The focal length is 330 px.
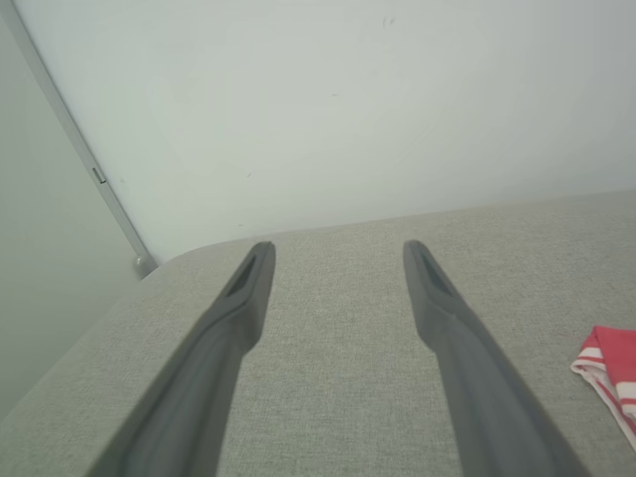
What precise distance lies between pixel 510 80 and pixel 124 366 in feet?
2.102

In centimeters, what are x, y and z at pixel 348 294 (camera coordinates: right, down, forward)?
(3.1, 5.4, 31.6)

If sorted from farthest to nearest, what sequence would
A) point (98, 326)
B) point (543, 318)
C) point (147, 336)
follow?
point (98, 326), point (147, 336), point (543, 318)

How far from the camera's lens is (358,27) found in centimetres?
50.3

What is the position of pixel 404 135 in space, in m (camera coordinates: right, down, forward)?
(0.158, -0.188, 0.570)

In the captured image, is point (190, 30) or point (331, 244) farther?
point (190, 30)

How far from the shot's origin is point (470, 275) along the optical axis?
29.1cm

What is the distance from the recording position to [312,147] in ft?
2.055

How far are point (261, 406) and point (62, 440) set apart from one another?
0.165 m

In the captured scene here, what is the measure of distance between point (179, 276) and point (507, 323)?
40.3 centimetres

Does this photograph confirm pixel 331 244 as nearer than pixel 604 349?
No

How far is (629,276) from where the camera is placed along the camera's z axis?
23.4cm

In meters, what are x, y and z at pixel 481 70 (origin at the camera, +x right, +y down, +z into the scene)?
(0.265, -0.274, 0.488)

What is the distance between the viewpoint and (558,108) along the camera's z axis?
48.5 cm

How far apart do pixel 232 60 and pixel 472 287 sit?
1.811 ft

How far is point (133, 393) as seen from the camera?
28.4 cm

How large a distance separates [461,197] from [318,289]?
40.6 cm

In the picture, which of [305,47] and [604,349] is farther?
[305,47]

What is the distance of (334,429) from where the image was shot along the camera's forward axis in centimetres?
20.8

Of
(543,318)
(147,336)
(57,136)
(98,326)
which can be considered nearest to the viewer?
(543,318)

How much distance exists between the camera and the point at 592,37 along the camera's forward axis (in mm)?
425

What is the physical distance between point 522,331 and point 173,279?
418 mm

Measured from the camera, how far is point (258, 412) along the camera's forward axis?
233mm
